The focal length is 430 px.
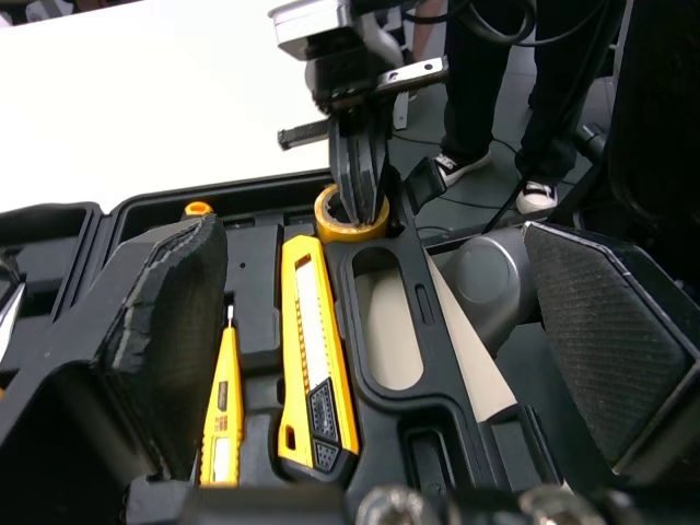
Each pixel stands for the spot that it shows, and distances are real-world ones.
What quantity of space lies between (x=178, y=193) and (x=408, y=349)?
0.602ft

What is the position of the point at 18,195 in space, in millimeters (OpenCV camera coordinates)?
(-282, -56, 360)

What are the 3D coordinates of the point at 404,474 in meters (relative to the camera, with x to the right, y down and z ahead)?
(0.021, 0.084, 0.169)

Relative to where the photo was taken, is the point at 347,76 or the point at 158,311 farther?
the point at 347,76

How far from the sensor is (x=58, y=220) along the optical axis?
27.9cm

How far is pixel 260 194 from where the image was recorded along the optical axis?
0.940 ft

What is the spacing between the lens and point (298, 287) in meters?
0.244

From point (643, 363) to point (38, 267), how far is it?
0.307 m

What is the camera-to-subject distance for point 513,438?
0.171m

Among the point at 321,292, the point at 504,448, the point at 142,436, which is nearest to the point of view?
the point at 142,436

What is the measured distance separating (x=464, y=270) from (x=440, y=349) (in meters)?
0.246

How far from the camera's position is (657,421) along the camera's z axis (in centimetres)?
6.2

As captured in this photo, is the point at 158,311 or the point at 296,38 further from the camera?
the point at 296,38

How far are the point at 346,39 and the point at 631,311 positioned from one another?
7.46 inches

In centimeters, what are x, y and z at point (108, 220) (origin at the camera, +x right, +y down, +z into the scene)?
(-16.0, -2.7, 28.2)

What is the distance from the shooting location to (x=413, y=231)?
25.7cm

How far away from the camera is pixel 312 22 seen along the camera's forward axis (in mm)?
198

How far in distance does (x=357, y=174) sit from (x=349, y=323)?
3.38 inches

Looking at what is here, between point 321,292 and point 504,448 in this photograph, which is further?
point 321,292

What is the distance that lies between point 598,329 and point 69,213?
0.310m

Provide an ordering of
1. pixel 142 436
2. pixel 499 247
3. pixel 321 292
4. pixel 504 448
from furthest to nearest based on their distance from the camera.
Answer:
pixel 499 247 > pixel 321 292 > pixel 504 448 > pixel 142 436

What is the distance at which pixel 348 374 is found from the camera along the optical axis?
0.209m

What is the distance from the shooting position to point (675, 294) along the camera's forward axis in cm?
6.5
